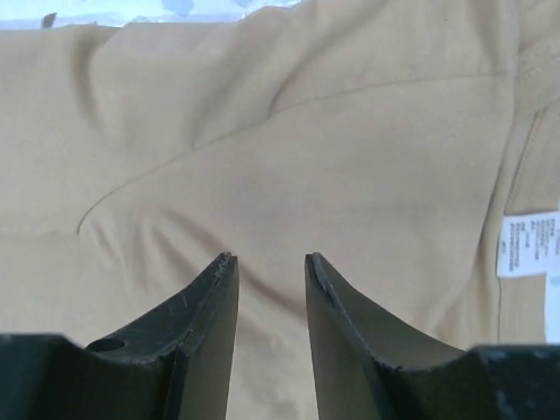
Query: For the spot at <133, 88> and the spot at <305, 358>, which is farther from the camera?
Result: the spot at <305, 358>
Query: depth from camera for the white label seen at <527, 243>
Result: 21.6 cm
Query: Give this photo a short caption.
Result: Robot gripper above tan fabric
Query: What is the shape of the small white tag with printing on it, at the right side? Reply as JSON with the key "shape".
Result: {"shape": "rectangular"}
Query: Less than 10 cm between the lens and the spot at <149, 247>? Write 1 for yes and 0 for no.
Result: 0
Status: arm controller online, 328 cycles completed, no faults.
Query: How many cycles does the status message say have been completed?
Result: The status message says 328 cycles have been completed.
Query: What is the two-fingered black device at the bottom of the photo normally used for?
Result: It is used for gripping and picking up objects.
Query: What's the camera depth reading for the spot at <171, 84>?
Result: 20.8 cm
